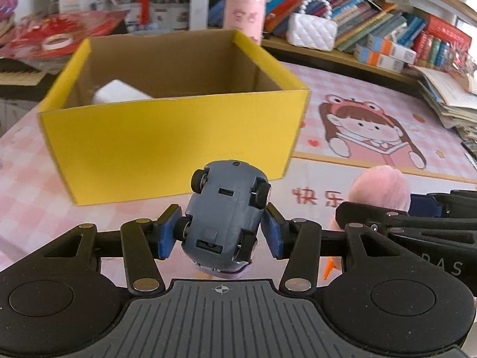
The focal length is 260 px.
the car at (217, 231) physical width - 3.8 cm
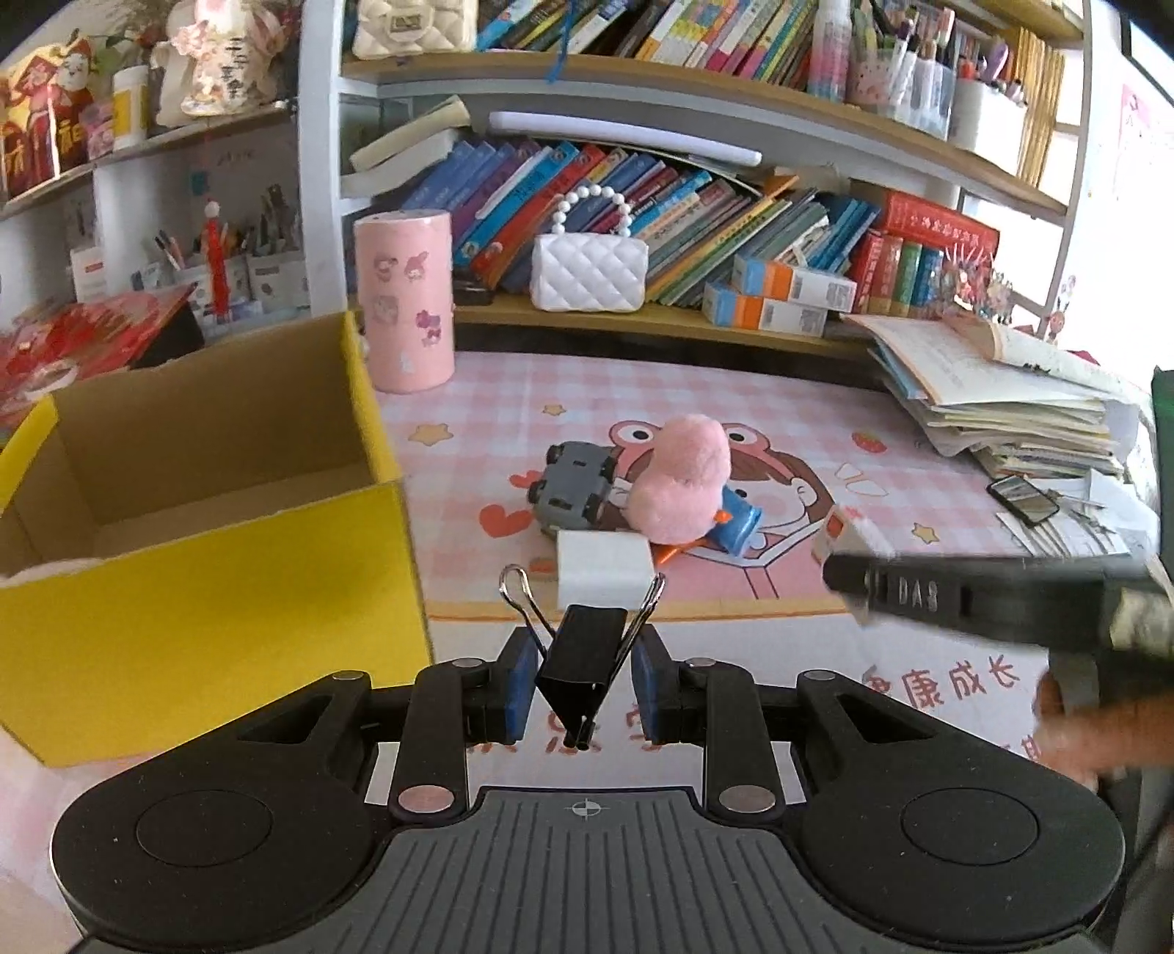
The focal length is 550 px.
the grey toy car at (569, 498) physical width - 4.1 cm
